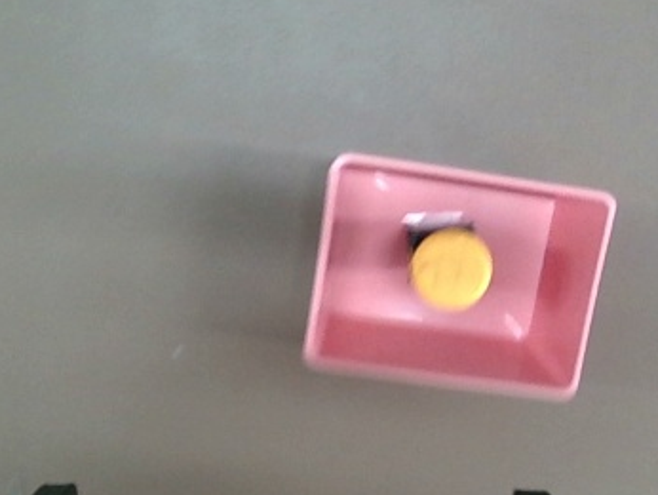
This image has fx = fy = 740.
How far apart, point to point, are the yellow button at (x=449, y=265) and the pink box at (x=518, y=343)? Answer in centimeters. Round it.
11 centimeters
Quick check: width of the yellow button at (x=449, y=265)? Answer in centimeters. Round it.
4 centimeters
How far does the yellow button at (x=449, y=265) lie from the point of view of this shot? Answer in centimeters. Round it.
36 centimeters
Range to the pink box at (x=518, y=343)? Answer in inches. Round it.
18 inches
